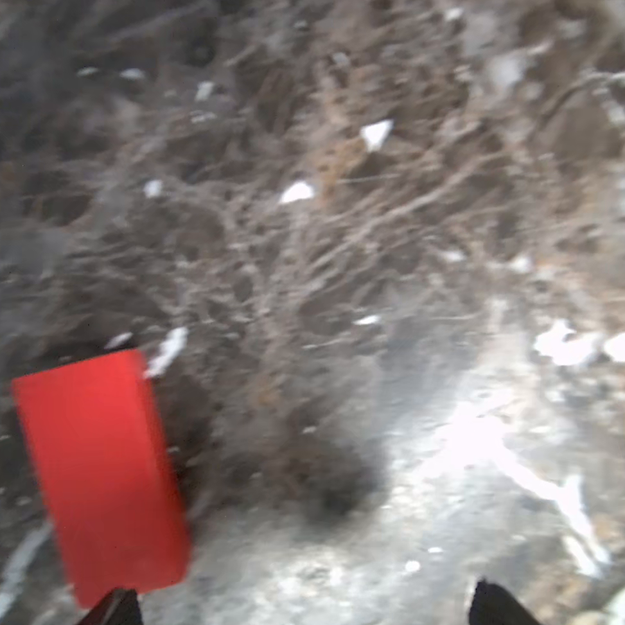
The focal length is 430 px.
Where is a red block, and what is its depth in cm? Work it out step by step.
Position in the image: (88, 415)
Opposite edges: (75, 363), (136, 589)
Apparent span = √((136 - 75)² + (589 - 363)²) = 234 px
Physical span ≈ 5.8 cm
Distance from the camera = focal length × physical span / apparent span = 430 × 5.8 / 234 = 10.7 cm
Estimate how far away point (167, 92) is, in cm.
12.1
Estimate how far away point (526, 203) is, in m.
0.129
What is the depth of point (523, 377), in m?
0.133
